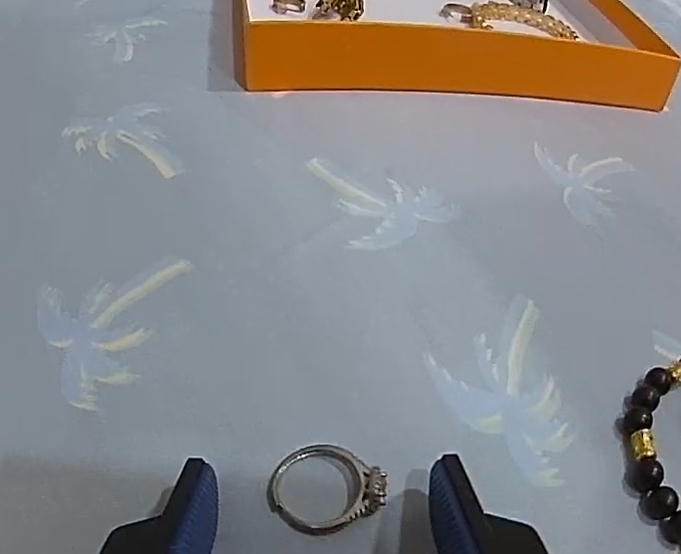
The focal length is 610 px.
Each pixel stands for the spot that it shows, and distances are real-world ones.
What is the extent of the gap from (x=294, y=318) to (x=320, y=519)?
0.185 ft

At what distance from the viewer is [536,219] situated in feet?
0.659

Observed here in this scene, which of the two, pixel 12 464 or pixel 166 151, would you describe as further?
pixel 166 151

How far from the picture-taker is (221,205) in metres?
0.190

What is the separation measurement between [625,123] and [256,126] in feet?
0.557

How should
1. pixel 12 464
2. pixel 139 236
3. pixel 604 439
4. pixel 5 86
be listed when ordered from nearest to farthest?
pixel 12 464, pixel 604 439, pixel 139 236, pixel 5 86

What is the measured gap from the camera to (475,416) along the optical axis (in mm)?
145

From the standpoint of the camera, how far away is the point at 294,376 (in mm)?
148

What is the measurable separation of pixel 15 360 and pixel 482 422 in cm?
12.0

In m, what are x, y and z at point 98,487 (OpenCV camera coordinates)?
(-0.053, 0.046, 0.121)

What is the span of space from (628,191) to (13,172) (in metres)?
0.231

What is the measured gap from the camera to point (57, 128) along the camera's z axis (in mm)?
215

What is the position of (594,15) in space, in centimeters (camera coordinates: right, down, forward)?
(15.2, -15.8, 32.0)

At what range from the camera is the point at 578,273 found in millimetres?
184

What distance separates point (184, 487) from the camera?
0.105 meters

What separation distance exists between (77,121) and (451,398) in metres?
0.175

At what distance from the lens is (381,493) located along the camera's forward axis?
0.419 ft

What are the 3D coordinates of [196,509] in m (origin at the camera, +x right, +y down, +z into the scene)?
(-0.025, 0.041, 0.100)

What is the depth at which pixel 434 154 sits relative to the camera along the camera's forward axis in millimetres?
221

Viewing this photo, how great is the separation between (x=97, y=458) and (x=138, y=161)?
0.113 m

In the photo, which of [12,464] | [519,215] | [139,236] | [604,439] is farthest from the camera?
[519,215]

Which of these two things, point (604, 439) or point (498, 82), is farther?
point (498, 82)

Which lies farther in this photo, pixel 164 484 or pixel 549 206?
pixel 549 206
